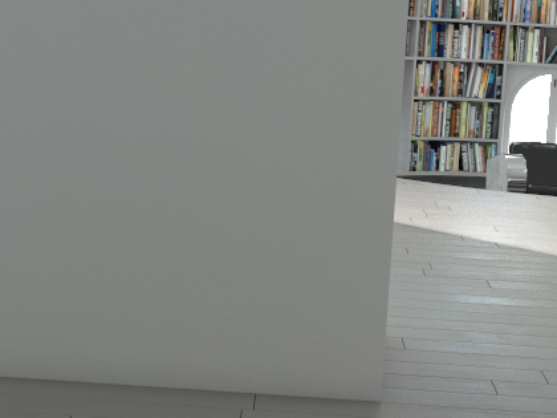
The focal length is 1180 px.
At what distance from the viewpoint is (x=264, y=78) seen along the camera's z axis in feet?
10.9

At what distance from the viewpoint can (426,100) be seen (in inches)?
450

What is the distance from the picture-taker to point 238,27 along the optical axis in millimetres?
3282

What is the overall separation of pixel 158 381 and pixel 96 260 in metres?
0.40

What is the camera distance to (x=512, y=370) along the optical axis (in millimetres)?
3823

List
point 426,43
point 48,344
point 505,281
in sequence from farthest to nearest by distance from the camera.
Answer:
point 426,43
point 505,281
point 48,344

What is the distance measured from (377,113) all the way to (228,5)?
0.52 m

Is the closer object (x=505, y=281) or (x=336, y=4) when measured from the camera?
(x=336, y=4)

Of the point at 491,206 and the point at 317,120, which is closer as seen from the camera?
the point at 317,120

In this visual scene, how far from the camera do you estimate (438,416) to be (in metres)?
3.39

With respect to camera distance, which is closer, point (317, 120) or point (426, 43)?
point (317, 120)

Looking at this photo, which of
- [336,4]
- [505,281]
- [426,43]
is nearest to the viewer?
[336,4]

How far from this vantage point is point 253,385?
11.4ft

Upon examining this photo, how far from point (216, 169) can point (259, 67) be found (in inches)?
12.5

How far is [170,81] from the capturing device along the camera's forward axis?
10.9ft

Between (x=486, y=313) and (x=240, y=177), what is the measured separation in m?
1.51

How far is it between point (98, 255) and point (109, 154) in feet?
0.97

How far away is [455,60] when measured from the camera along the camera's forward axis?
11.3m

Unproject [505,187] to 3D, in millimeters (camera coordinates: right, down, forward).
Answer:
(1778, -169, 9203)

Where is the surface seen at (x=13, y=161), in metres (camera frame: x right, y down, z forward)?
(-0.76, -0.14, 3.37)

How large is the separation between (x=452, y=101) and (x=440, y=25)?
80 centimetres

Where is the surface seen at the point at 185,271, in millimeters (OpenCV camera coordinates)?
(-269, 177, 3419)

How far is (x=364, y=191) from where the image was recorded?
3360 millimetres
